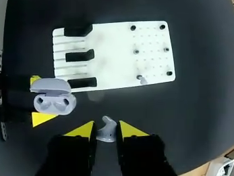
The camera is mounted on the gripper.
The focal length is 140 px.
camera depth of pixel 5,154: 32 cm
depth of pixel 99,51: 32 cm
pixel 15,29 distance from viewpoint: 30 cm
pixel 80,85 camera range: 30 cm
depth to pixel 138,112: 35 cm
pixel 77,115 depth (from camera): 33 cm
